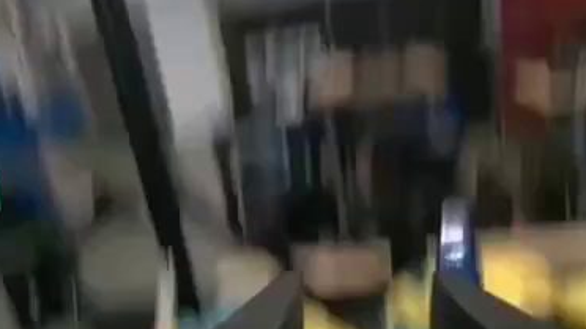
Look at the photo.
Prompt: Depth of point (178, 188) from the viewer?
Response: ~31.3 inches

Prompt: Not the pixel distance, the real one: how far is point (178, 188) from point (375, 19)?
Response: ~132.8 inches

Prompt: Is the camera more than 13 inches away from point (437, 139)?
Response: yes

